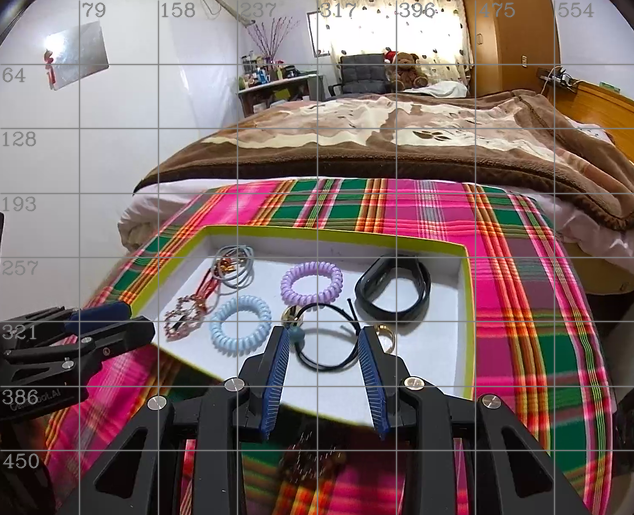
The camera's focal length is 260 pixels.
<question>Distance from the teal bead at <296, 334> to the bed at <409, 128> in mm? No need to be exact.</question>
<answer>About 895mm, straight-line.</answer>
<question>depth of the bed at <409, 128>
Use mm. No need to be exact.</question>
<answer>Somewhere near 823mm.</answer>
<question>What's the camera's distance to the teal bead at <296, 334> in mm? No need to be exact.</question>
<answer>The teal bead at <296, 334> sits about 184mm away.</answer>
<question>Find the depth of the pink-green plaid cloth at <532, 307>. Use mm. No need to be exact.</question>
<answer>Estimated at 165mm.</answer>
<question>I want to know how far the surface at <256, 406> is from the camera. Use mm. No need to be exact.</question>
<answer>It's 69mm away.</answer>
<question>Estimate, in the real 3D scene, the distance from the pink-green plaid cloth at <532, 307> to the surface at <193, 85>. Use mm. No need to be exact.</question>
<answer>The distance is about 2295mm.</answer>
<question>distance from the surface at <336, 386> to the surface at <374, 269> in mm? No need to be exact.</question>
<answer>The distance is about 98mm.</answer>
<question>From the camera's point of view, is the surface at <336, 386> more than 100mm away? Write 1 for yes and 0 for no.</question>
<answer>1</answer>
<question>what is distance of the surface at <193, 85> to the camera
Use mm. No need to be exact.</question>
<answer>The surface at <193, 85> sits about 1569mm away.</answer>
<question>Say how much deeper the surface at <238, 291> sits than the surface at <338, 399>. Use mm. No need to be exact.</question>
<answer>It's 93mm farther away.</answer>
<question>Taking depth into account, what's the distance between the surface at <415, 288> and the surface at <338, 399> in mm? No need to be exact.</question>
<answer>Around 112mm.</answer>
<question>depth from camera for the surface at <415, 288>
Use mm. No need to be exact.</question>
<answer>I'd say 209mm.</answer>
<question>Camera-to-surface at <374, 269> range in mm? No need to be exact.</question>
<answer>Looks like 210mm.</answer>
